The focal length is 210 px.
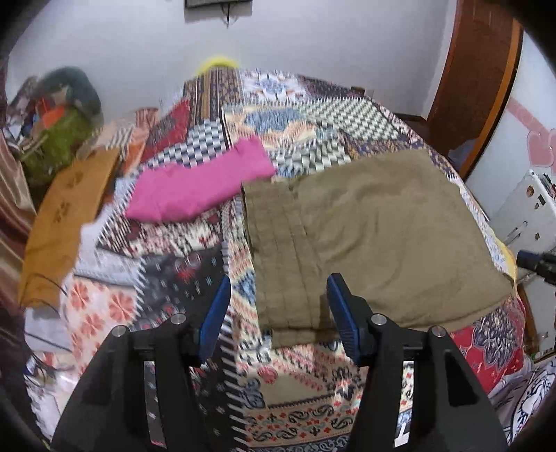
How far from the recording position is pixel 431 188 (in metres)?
0.297

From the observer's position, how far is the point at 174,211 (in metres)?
0.291

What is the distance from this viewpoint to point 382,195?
24.5cm

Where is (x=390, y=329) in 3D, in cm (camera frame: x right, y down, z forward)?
(4.4, 4.1, 6.8)

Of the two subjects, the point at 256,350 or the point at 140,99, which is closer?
the point at 256,350

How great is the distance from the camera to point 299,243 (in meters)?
0.188

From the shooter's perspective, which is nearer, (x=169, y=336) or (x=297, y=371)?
(x=169, y=336)

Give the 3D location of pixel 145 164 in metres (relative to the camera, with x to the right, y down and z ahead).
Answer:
(-0.314, -0.139, 0.417)

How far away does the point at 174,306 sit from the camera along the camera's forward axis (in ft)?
0.685

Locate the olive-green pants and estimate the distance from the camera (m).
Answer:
(365, 236), 0.198 m

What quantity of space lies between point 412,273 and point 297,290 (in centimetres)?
11.5

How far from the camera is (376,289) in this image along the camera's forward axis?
16.1 cm

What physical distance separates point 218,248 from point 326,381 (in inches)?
7.05

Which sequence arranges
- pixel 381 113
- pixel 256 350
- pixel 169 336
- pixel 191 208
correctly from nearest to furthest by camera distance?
pixel 169 336, pixel 256 350, pixel 191 208, pixel 381 113

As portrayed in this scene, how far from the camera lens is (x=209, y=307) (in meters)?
0.087

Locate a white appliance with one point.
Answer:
(528, 212)

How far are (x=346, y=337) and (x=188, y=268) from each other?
0.705ft

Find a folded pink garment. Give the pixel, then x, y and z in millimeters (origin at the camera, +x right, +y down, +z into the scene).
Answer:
(198, 184), at (-130, -63, 324)

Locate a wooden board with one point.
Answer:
[66, 216]

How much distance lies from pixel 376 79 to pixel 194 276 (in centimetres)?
200.0

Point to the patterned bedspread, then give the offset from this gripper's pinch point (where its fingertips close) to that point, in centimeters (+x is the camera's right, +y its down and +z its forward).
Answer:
(167,278), offset (-13.9, 3.4, 10.4)

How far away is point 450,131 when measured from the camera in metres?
1.456
